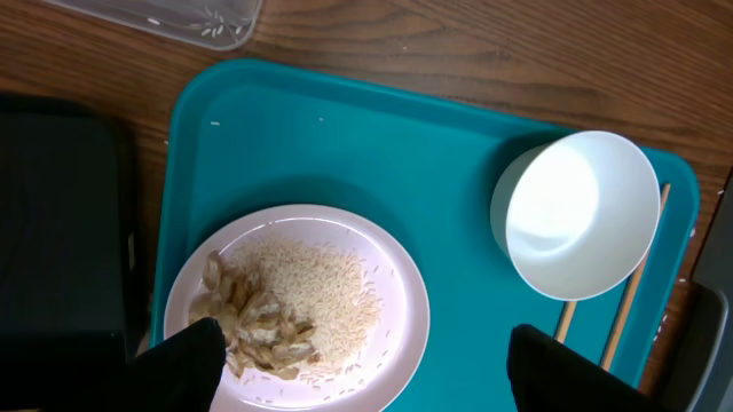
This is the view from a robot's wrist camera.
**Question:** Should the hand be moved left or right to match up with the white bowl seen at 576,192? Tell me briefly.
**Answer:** I'd say right.

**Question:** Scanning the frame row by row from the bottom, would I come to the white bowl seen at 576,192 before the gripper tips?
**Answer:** No.

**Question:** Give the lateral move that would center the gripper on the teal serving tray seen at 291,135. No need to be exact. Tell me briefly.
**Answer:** Should be 0.05 meters to the left.

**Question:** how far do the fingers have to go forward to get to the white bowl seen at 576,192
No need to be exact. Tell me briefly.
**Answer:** Close to 0.20 meters.

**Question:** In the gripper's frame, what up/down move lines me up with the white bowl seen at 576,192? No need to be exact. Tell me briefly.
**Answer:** Move 0.05 meters down.

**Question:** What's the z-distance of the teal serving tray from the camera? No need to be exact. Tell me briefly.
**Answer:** I'd say 0.25 meters.

